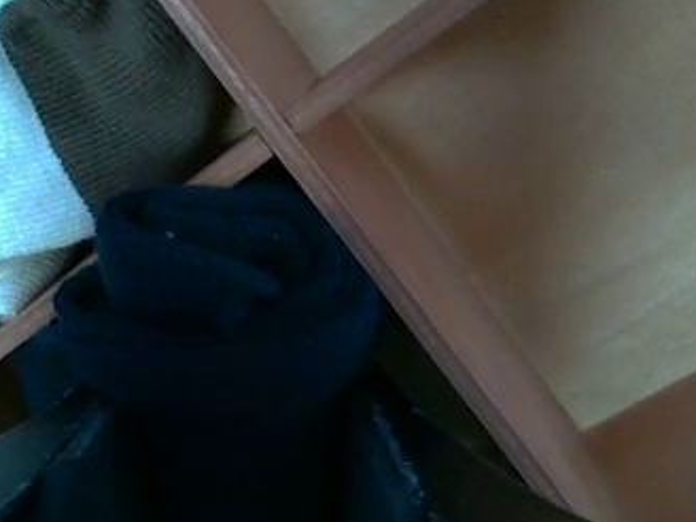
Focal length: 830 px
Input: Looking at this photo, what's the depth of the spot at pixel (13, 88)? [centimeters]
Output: Close to 11.6 centimeters.
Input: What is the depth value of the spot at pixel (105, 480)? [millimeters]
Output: Close to 97 millimeters.
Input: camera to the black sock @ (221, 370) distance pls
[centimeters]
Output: Close to 10.8 centimeters.
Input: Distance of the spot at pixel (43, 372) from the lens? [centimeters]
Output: I'd estimate 13.2 centimeters.
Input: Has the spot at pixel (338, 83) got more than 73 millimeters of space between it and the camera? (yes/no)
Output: yes
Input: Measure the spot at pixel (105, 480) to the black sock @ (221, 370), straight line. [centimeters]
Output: Approximately 2.1 centimeters.
